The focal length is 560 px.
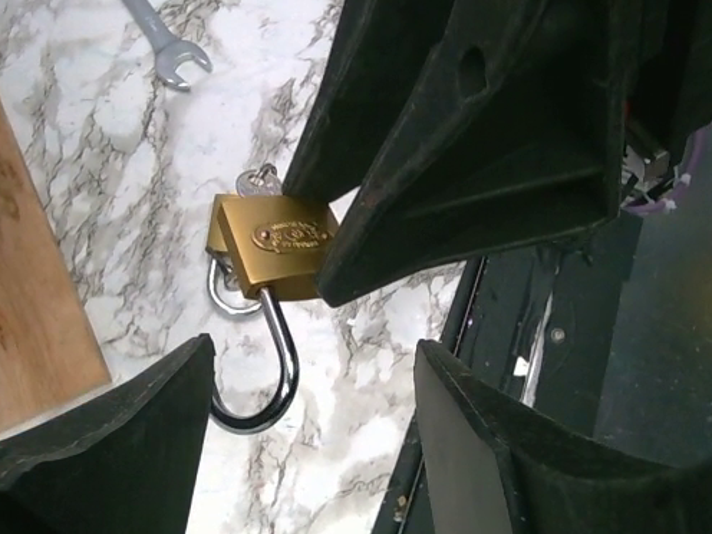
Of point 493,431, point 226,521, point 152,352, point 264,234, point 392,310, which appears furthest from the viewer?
point 392,310

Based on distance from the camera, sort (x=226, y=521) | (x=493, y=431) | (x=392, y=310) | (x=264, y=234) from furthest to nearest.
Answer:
(x=392, y=310) → (x=226, y=521) → (x=264, y=234) → (x=493, y=431)

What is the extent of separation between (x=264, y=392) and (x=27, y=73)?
35.5 centimetres

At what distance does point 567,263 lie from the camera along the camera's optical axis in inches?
19.56

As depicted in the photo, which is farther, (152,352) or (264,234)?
(152,352)

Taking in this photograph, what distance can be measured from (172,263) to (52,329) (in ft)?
0.34

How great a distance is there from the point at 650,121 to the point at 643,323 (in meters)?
0.41

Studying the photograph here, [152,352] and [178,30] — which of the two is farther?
[178,30]

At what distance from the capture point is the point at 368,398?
1.451ft

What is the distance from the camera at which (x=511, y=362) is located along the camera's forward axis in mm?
465

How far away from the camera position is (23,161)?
1.524 feet

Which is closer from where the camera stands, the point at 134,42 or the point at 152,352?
the point at 152,352

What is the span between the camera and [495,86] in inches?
3.96

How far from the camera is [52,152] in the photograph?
1.554ft

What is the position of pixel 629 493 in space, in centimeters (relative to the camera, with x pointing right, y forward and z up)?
(2.2, 4.4, -1.8)

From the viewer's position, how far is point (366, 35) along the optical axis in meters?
0.14

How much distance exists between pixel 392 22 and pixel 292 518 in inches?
14.52

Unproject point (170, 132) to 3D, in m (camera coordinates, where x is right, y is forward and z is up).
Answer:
(-0.164, 0.493, 0.118)

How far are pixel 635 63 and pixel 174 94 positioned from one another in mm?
471

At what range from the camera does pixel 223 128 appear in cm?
50.0

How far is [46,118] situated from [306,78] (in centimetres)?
23.3

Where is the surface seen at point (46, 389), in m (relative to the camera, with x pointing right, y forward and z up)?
(-0.228, 0.402, -0.090)

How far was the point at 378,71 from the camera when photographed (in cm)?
15.0
